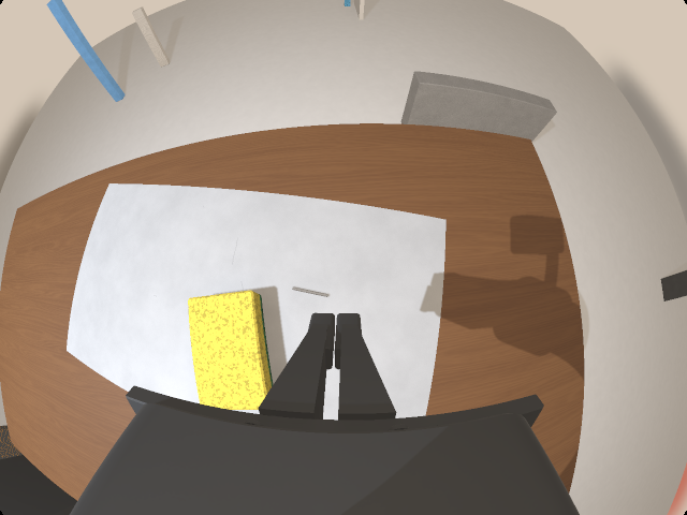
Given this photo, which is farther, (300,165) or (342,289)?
(300,165)

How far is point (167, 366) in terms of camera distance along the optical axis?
0.790ft

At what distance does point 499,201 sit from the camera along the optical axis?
302 mm

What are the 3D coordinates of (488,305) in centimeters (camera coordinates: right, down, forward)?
(16.4, 5.4, 26.5)

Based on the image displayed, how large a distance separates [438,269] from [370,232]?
85 mm

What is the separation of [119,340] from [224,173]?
0.862ft

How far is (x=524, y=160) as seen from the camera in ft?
1.062

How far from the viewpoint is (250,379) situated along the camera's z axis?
216mm

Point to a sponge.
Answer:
[230, 350]

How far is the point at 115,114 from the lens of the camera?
136.1 centimetres

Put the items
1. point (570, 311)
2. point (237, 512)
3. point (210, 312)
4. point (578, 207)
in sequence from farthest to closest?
point (578, 207), point (570, 311), point (210, 312), point (237, 512)

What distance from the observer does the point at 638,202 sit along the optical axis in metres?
1.217

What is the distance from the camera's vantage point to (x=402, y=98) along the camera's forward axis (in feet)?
4.320

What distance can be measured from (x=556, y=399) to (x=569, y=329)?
9.4 centimetres

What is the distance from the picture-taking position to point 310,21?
1.612 metres

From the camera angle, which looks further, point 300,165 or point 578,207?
point 578,207

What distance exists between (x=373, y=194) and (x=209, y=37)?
8.693 feet

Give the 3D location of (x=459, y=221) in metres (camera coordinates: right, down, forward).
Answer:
(0.138, -0.043, 0.292)
